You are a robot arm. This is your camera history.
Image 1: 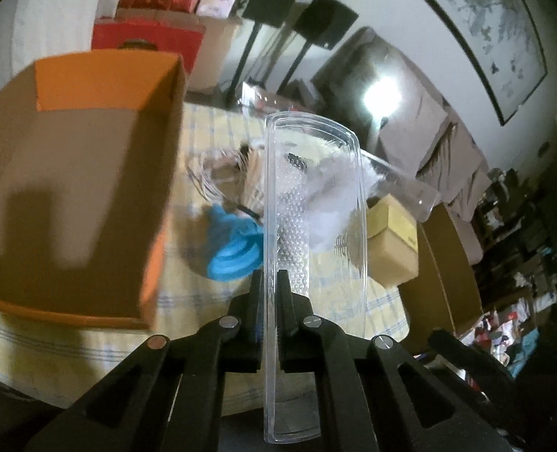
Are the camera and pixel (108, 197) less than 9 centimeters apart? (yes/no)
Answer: no
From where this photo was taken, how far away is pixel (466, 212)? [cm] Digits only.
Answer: 148.8
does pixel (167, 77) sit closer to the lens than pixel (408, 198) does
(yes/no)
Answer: yes
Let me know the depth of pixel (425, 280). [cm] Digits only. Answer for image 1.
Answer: 32.1
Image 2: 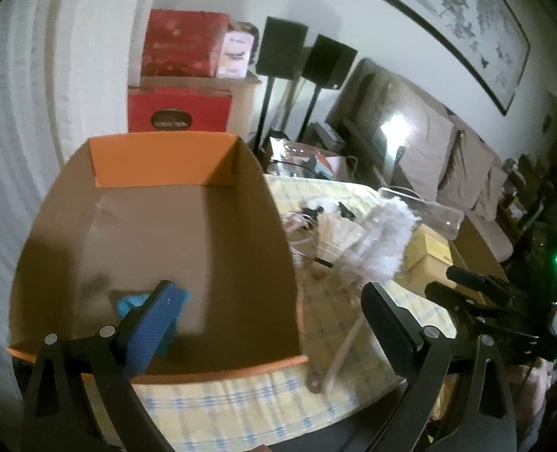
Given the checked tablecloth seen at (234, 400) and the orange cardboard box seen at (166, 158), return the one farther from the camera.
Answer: orange cardboard box
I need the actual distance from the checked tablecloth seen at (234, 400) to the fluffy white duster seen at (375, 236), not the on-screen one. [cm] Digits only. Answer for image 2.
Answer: 26.7
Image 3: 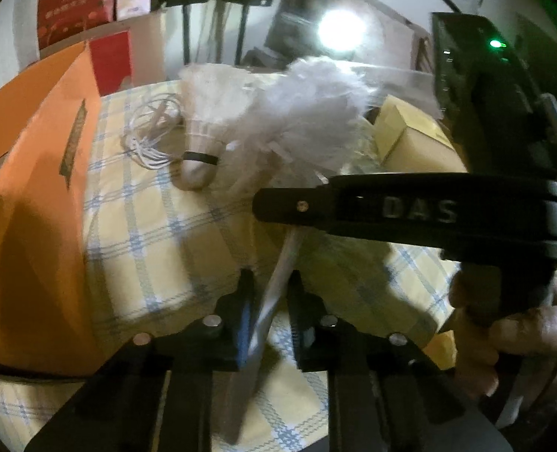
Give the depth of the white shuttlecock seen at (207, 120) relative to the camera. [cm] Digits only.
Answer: 14.1
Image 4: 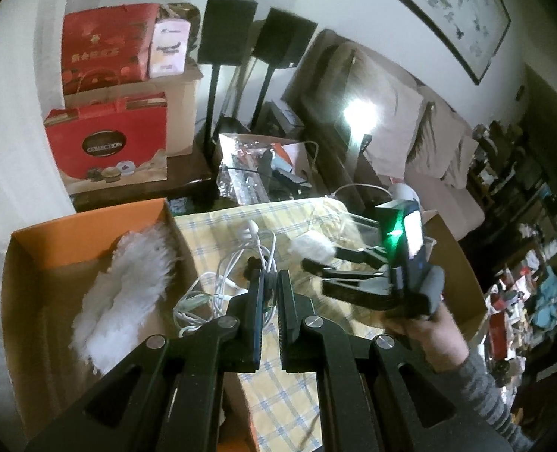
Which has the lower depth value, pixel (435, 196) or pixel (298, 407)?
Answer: pixel (298, 407)
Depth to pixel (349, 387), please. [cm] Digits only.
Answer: 4.9
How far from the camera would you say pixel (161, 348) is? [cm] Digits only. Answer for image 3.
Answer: 6.5
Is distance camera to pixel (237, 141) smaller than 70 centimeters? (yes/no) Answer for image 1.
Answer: yes
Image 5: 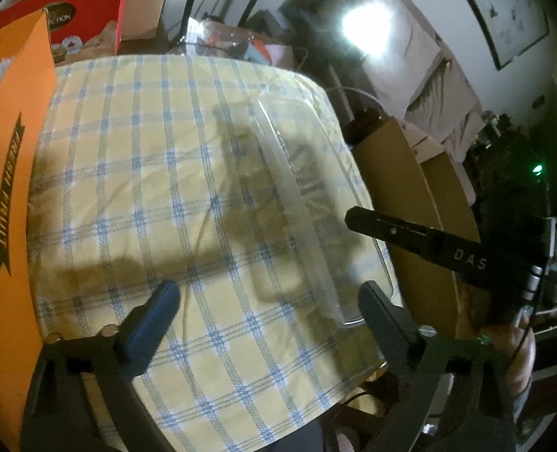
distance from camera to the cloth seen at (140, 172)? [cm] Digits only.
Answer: 14.8
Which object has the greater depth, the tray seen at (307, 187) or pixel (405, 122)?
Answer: pixel (405, 122)
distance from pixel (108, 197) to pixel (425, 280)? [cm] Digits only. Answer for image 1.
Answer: 45.3
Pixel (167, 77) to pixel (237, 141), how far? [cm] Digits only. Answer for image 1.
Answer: 14.2
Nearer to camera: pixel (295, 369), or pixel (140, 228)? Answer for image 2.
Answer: pixel (295, 369)
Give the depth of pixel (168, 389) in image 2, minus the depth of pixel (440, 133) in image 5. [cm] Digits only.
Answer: -100.4
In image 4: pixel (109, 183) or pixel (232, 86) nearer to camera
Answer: pixel (109, 183)
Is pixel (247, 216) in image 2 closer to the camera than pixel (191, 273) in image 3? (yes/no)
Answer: no
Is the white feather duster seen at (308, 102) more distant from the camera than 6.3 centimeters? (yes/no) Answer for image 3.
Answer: yes
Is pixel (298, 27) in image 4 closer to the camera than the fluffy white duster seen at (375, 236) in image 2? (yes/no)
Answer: no
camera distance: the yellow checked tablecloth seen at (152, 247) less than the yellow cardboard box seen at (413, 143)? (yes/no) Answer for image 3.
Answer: yes
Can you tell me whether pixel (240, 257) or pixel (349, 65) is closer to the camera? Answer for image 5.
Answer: pixel (240, 257)
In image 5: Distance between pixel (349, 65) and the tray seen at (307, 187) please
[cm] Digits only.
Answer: 45.3
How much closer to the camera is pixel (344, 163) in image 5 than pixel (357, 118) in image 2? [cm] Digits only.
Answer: 74.9
